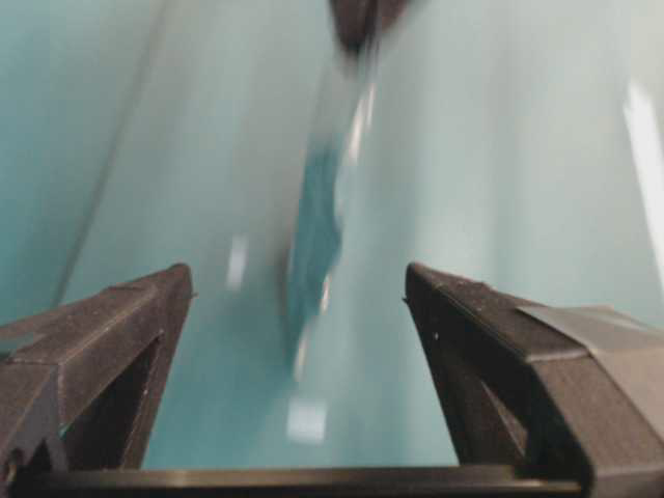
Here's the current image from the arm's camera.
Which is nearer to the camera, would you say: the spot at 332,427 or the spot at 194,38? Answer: spot at 332,427
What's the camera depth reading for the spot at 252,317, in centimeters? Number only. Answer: 34.6
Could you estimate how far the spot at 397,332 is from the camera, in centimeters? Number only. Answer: 35.1
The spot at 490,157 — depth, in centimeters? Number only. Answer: 44.1
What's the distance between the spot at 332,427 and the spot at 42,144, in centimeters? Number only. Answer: 24.9
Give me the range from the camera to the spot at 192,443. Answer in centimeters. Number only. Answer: 30.3
